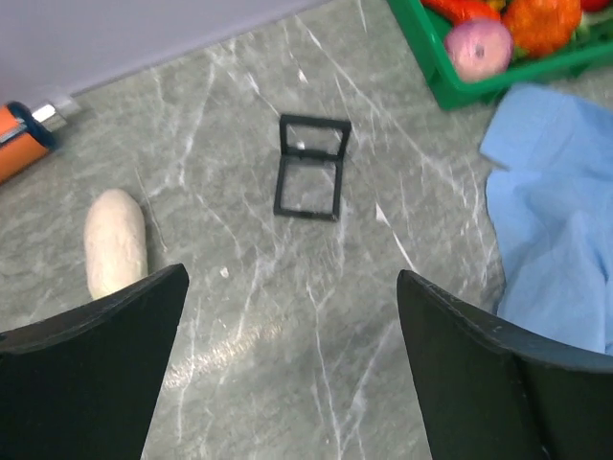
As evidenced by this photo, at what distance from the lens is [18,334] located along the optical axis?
8.0 centimetres

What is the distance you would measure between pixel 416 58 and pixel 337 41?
0.100 metres

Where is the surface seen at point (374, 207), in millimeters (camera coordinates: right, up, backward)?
(76, 27, -410)

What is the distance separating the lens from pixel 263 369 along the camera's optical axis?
0.361 m

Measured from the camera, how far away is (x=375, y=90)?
0.452 m

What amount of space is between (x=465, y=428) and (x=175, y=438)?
13.10 inches

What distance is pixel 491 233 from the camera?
0.406 meters

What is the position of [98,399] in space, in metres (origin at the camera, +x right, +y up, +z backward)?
(-0.050, -0.040, -0.089)

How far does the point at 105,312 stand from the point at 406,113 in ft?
1.383

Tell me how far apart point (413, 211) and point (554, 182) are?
0.539 ft

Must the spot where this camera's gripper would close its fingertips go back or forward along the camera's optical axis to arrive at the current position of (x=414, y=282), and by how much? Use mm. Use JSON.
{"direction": "back", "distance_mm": 20}

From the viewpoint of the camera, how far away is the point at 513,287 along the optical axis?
365 millimetres

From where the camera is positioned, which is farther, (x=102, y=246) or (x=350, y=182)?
(x=350, y=182)

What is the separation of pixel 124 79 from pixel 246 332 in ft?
1.093

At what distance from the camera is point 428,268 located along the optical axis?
1.289ft

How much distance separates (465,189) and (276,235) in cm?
21.7

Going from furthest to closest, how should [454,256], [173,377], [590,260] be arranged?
1. [454,256]
2. [173,377]
3. [590,260]

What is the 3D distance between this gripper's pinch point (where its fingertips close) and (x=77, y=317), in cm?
7.7

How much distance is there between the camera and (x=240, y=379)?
0.357 metres

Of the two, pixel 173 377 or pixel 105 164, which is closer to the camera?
pixel 173 377

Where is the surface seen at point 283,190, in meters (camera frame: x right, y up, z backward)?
(-0.024, 0.046, -0.412)

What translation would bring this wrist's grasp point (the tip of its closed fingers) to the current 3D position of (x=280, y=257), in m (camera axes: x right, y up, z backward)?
(-0.020, -0.008, -0.242)

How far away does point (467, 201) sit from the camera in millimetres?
415

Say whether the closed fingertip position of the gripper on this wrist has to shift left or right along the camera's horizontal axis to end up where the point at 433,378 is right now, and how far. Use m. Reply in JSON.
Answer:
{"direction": "right", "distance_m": 0.043}

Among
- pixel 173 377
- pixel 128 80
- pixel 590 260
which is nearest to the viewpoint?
pixel 590 260

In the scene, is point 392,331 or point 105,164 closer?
point 392,331

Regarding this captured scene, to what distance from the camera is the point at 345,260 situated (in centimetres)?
39.3
